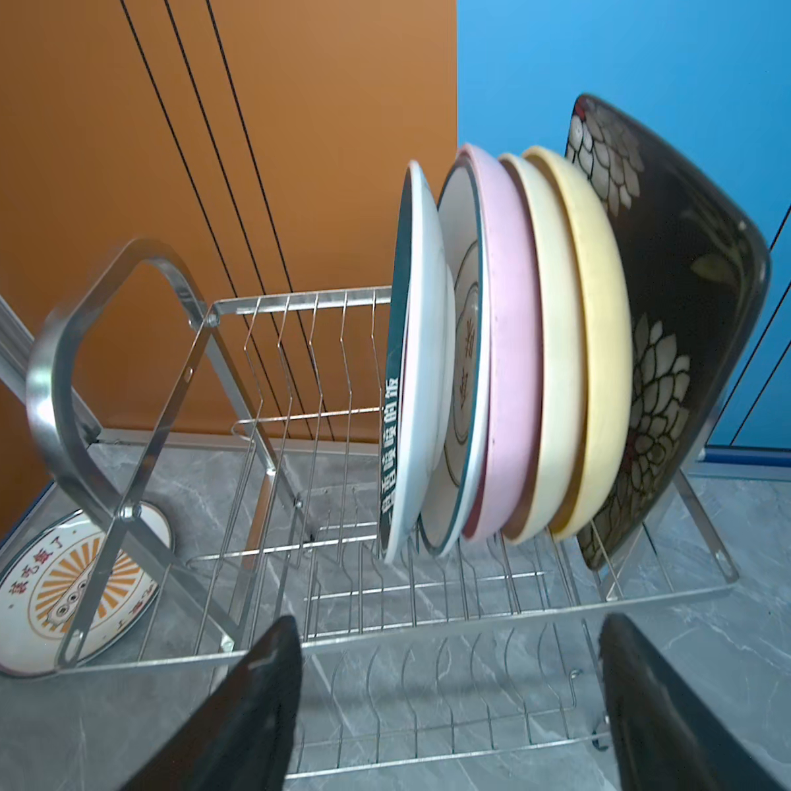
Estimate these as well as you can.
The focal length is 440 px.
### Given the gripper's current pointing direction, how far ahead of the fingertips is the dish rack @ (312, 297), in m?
0.296

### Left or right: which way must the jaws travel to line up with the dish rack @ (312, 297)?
left

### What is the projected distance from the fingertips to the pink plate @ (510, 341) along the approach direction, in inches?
3.5

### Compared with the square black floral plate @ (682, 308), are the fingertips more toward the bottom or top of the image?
Bottom.

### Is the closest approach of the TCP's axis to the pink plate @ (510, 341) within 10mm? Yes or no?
No.

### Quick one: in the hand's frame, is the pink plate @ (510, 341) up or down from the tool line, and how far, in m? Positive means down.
-0.028

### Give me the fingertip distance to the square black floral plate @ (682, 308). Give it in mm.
164

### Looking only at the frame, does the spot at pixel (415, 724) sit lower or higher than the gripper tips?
Lower.

